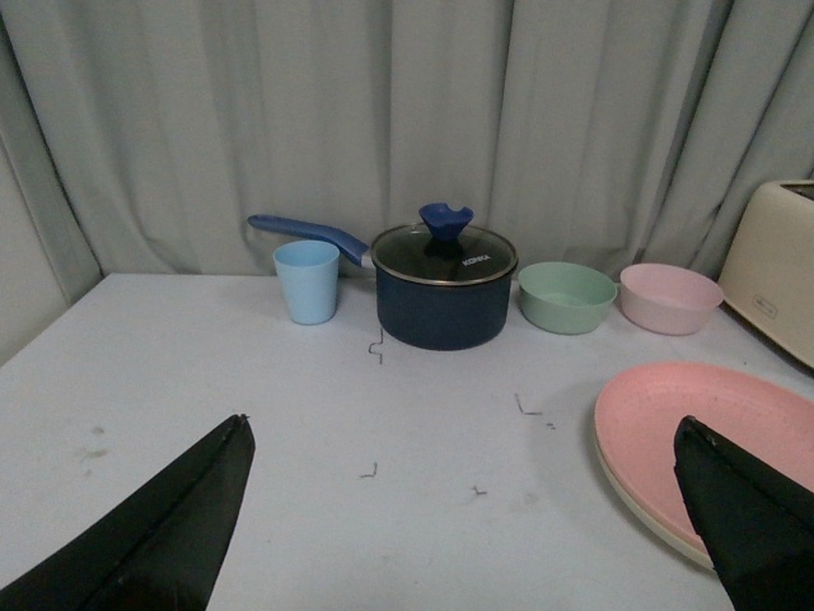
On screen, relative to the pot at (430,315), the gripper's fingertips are lower.
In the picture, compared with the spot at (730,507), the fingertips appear higher.
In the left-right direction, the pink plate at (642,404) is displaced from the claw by 21 cm to the right.
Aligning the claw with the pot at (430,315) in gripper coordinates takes 2 cm to the right and 21 cm down.
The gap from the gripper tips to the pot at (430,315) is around 45 cm.
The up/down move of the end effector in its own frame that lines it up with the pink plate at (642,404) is 24 cm down.
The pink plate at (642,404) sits 48 cm from the camera.
